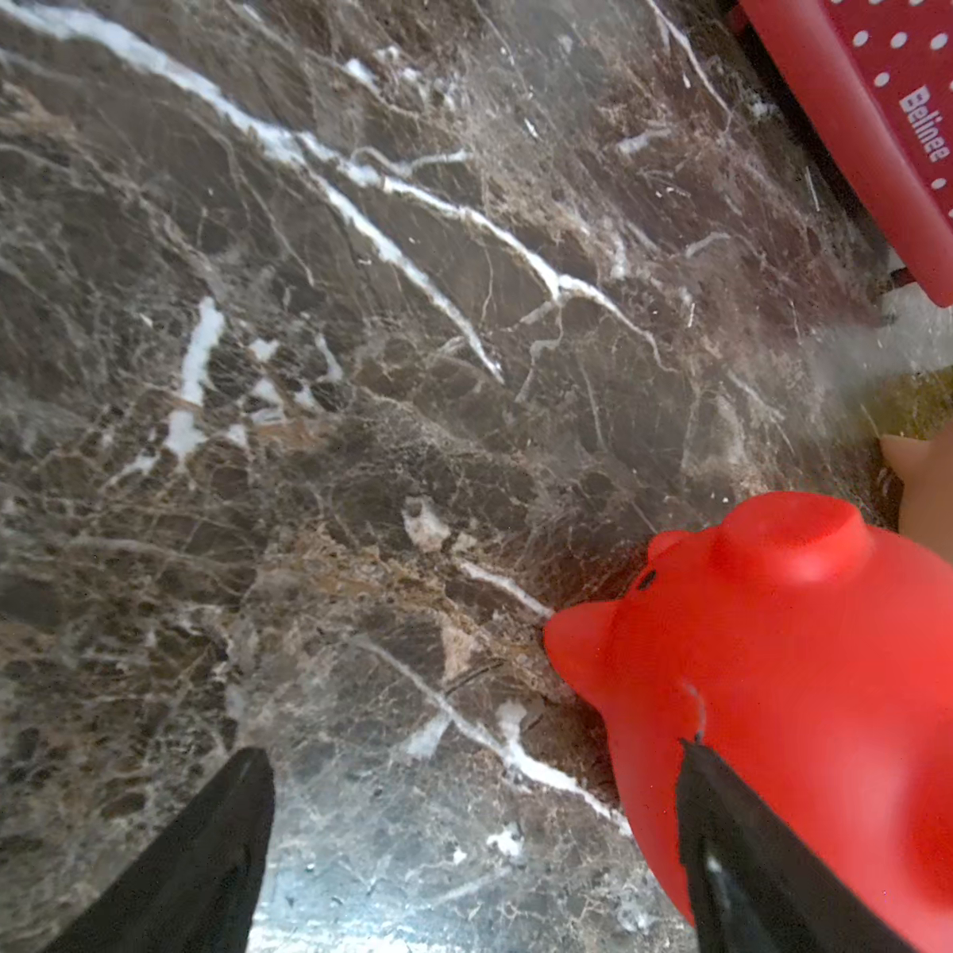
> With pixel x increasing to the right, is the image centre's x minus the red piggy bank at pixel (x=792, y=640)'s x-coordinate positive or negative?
negative
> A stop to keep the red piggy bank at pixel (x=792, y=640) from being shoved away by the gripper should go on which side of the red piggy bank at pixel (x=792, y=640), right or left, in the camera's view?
right
